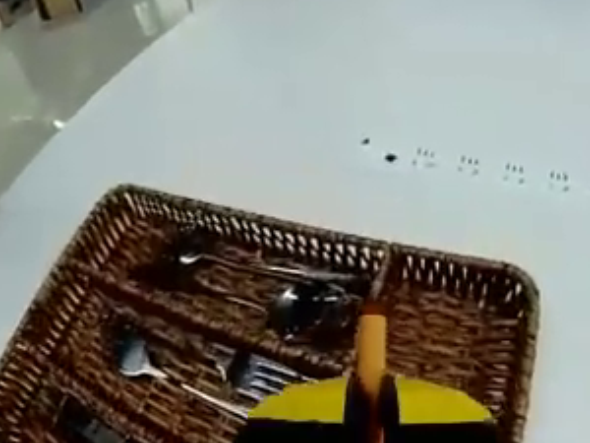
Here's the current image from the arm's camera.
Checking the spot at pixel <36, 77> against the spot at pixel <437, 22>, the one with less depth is the spot at pixel <437, 22>.
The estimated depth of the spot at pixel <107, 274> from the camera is 35.3 cm.
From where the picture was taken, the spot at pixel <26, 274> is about 38.9 cm away.
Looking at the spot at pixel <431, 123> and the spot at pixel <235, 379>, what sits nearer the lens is the spot at pixel <235, 379>.
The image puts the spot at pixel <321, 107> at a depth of 44.2 cm.
